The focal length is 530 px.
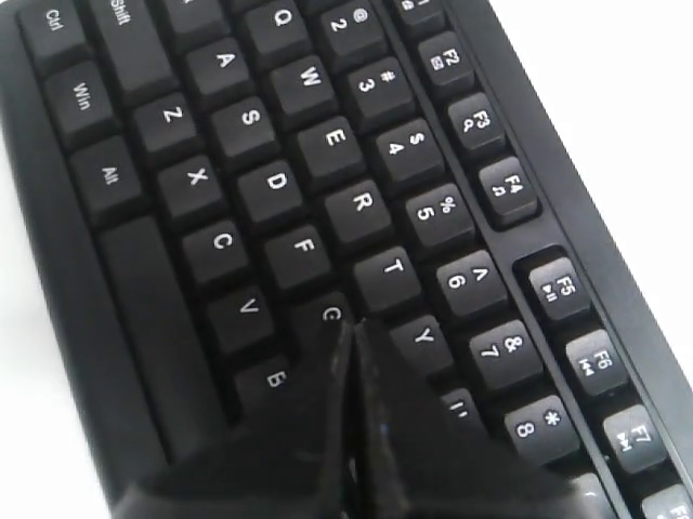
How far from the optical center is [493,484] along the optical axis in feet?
0.18

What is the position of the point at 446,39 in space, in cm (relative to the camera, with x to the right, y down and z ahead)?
(2.7, -5.4, 14.5)

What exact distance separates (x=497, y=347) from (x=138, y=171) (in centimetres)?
10.4

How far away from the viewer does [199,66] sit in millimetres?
147

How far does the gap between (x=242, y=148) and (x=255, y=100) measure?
0.01 metres

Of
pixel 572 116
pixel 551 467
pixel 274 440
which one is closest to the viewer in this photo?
pixel 274 440

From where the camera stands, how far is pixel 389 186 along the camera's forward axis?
0.462 feet

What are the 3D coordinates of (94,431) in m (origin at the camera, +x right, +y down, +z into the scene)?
(-0.064, 0.050, 0.137)

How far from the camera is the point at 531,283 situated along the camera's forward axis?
134mm

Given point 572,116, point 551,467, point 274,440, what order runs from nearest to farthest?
point 274,440
point 551,467
point 572,116

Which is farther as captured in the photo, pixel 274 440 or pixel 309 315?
pixel 309 315

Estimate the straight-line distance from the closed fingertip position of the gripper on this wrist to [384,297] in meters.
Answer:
0.03

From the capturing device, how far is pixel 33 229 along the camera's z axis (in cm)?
14.7

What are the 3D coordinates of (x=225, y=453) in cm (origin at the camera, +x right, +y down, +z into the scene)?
(-1.4, 2.6, 6.4)

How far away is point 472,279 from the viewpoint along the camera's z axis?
135mm

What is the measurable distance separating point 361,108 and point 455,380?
75mm

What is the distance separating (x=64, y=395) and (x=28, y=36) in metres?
0.10

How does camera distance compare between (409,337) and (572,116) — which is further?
(572,116)

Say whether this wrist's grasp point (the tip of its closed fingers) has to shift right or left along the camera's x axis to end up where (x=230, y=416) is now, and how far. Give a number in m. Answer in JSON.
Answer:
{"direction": "left", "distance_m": 0.030}

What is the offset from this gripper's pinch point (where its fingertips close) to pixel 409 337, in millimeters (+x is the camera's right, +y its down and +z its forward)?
(14, -9, 13)

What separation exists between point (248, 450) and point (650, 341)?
111 mm

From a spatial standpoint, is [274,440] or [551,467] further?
[551,467]

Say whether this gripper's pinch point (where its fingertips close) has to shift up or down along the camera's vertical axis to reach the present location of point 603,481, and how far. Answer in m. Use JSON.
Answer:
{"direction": "down", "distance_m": 0.024}

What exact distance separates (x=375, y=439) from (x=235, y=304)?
7.5cm

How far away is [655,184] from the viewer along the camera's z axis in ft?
0.52

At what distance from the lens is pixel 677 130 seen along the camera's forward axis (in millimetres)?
161

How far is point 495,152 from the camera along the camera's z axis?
0.14 m
